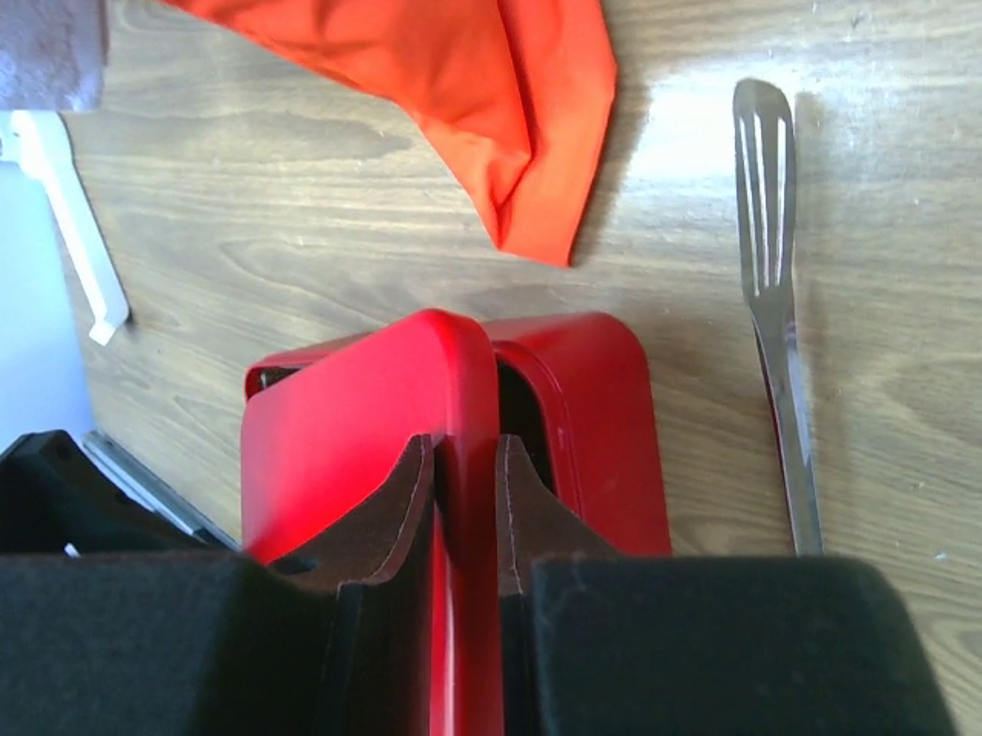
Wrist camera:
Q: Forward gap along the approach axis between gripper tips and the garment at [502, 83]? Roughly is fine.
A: Roughly 11 cm ahead of the tips.
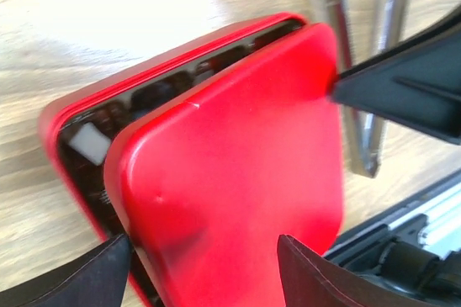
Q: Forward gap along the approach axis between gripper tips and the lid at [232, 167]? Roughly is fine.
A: Roughly 4 cm ahead of the tips.
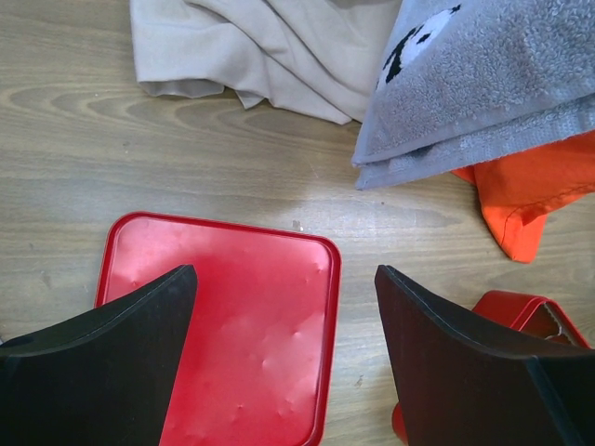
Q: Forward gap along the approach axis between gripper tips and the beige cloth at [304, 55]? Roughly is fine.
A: Roughly 23 cm ahead of the tips.
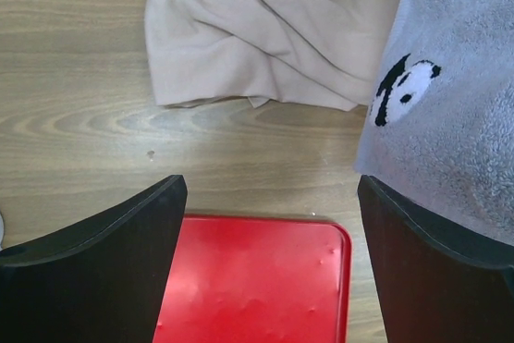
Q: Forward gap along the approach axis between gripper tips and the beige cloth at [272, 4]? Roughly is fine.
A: Roughly 20 cm ahead of the tips.
